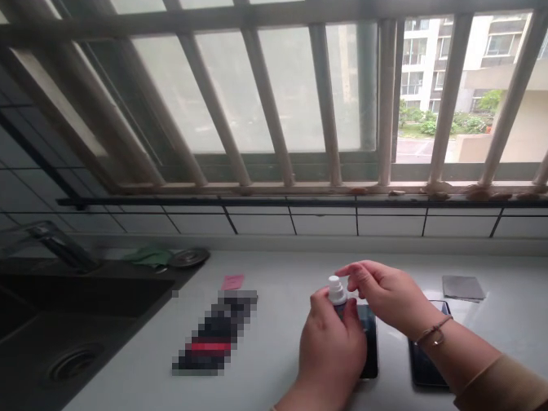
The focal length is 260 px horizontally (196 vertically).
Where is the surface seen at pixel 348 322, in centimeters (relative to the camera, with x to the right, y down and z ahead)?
(9.5, 20.2, 31.2)

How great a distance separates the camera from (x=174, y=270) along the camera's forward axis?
0.692 metres

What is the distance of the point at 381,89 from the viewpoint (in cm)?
41.0

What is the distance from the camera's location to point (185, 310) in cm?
51.8

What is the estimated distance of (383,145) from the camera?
45.8 cm

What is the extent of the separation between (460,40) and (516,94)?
0.444 ft

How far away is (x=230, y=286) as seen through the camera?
581mm

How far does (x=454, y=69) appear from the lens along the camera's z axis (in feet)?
1.143

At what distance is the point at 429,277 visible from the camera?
22.85 inches

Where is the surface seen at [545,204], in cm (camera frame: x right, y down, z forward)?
(53.5, -0.8, 39.4)

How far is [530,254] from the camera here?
1.438 feet

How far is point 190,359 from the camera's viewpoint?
1.439 feet

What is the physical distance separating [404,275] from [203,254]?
0.535 m

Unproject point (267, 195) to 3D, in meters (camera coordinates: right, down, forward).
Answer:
(-0.007, -0.028, 0.607)

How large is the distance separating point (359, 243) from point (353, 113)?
15.94 inches

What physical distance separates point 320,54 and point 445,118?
23.5cm

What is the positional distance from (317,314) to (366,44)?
59.4 centimetres
